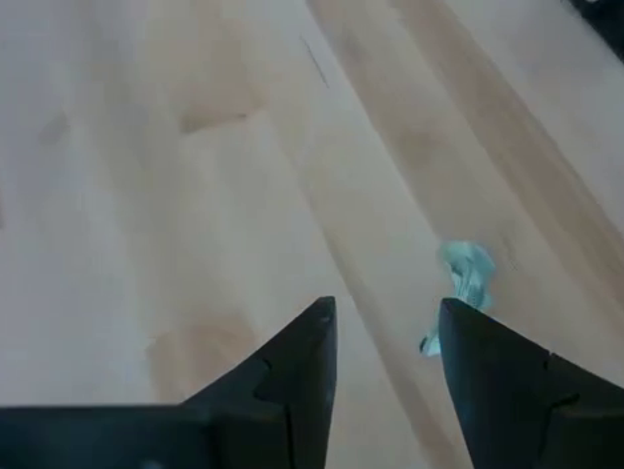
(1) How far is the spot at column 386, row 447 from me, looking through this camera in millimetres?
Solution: ~161 mm
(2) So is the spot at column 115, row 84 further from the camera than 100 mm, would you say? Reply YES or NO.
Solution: YES
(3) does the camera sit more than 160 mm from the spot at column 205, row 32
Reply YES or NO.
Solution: YES
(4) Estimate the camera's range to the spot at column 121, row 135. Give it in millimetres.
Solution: ~224 mm
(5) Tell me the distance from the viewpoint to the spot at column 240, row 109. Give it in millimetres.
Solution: ~224 mm
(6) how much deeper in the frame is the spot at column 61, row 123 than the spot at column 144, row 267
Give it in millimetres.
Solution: ~32 mm
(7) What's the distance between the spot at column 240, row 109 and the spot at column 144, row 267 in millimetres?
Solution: ~91 mm
